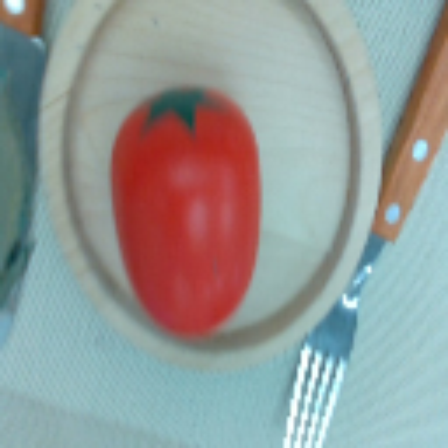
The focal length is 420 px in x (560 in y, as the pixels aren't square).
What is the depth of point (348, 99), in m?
0.18
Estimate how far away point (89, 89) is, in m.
0.18
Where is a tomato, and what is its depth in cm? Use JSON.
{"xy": [183, 208], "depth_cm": 15.0}
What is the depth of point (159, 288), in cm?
16.1
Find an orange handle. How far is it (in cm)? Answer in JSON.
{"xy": [411, 148], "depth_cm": 18.8}
